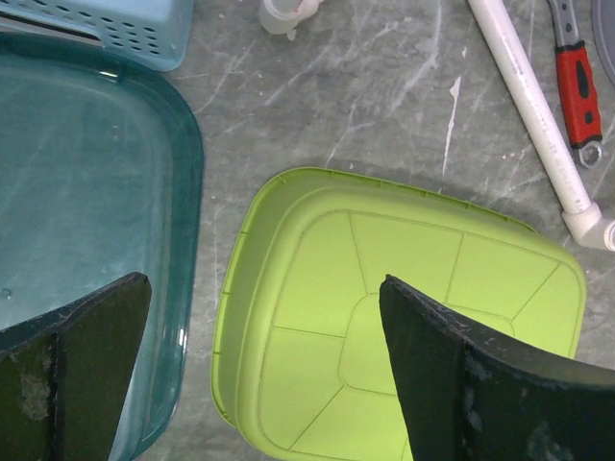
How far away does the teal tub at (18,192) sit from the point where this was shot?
336 mm
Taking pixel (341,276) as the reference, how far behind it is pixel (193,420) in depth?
62 mm
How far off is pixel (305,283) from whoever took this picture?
330 mm
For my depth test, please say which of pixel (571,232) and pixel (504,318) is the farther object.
Pixel (571,232)
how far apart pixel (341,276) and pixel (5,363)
280 mm
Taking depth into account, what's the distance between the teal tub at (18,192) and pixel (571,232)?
558 mm
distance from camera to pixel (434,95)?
426 mm
